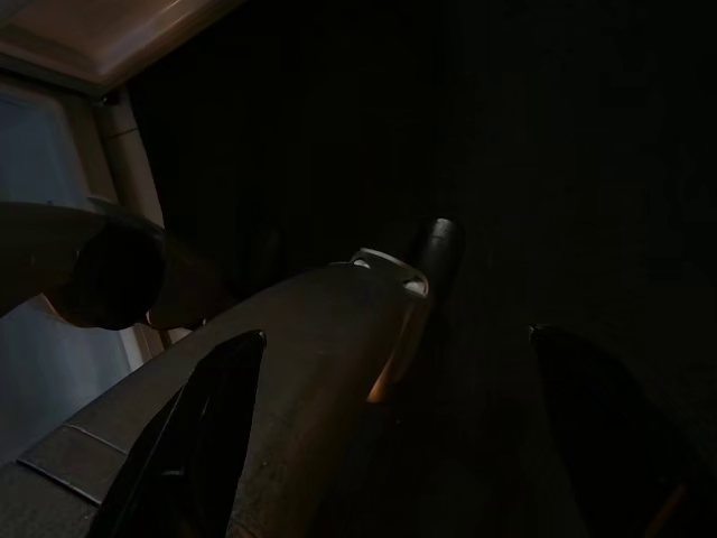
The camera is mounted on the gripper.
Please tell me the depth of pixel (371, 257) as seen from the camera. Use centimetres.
30.6
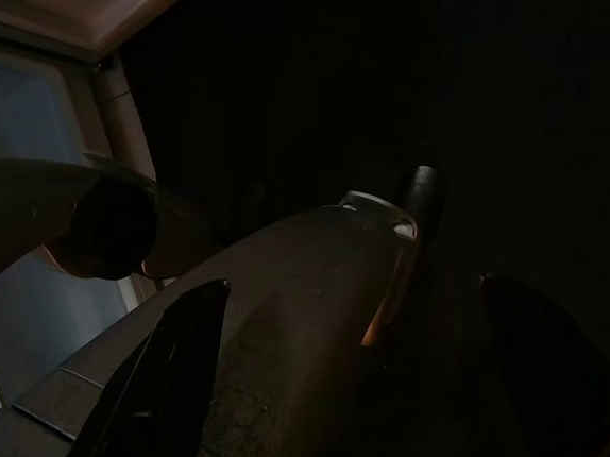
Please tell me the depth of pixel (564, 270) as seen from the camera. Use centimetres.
52.1
